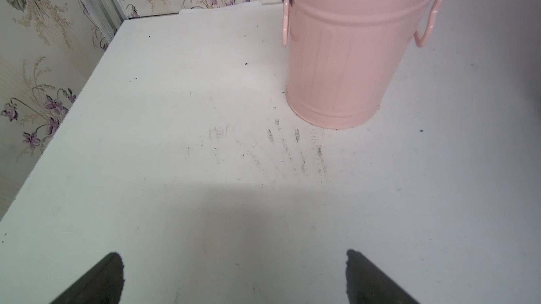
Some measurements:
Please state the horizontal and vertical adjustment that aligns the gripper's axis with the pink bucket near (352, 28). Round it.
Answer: 0.07 m to the right, then 0.08 m up
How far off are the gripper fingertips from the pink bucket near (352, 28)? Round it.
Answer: ~0.14 m
